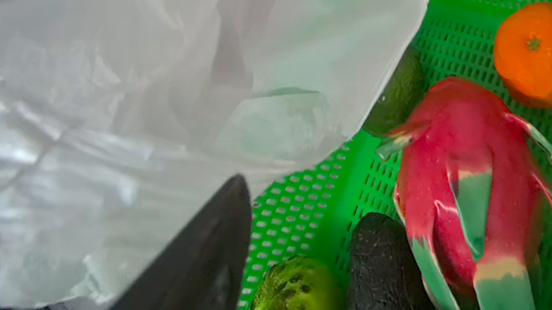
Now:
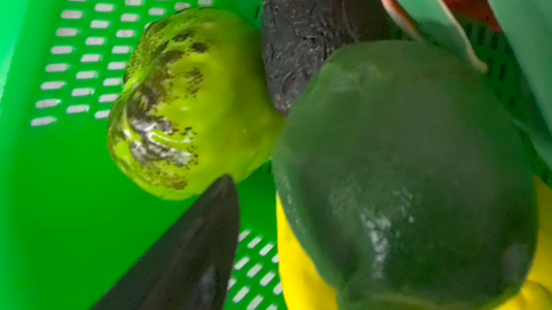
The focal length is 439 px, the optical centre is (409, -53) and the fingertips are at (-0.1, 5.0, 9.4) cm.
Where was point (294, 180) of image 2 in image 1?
out of view
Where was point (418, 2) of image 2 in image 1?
[441, 297]
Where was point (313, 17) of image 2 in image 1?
[385, 286]
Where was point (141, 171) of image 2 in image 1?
out of view
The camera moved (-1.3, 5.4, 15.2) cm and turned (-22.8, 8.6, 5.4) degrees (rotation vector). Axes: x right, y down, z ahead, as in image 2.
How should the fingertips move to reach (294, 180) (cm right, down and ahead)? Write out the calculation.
Match in image 1: out of view, so can't triangulate
Depth ≈ 10.7 cm
Right of the camera ≈ -2.8 cm
Down from the camera ≈ 5.3 cm
From the fingertips = (right, down, depth) − fingertips = (-2.8, 5.3, 10.7) − (-0.1, 5.0, 9.4) = (-2.7, 0.3, 1.3) cm
Between the fingers? maybe
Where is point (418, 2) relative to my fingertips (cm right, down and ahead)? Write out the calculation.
Match in image 1: (441, 297)
Lens distortion: small, but non-square pixels can throw off triangulation
Depth ≈ 13.2 cm
Right of the camera ≈ 0.3 cm
Down from the camera ≈ 1.5 cm
From the fingertips = (right, down, depth) − fingertips = (0.3, 1.5, 13.2) − (-0.1, 5.0, 9.4) = (0.4, -3.5, 3.8) cm
Between the fingers? no
